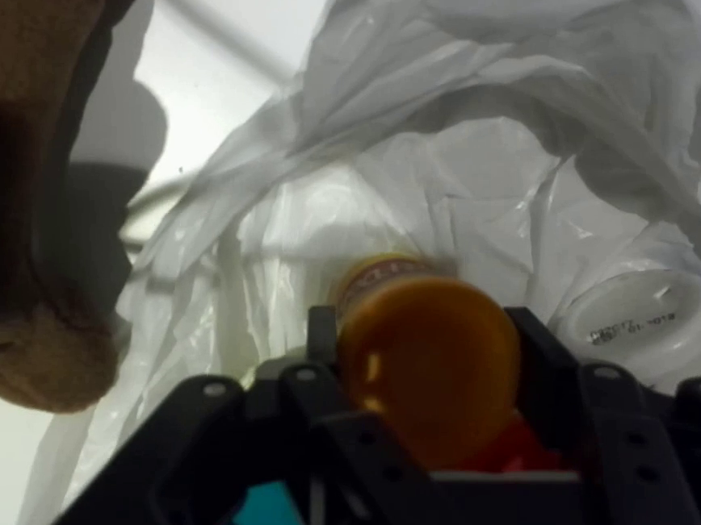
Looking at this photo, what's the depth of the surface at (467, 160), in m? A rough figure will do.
0.19 metres

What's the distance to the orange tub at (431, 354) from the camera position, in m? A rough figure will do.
0.15 metres

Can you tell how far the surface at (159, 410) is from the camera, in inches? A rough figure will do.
4 inches

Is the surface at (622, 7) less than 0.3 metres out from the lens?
yes

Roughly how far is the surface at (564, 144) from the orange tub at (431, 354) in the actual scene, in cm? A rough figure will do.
8 centimetres

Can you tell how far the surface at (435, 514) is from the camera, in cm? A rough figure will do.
8 centimetres

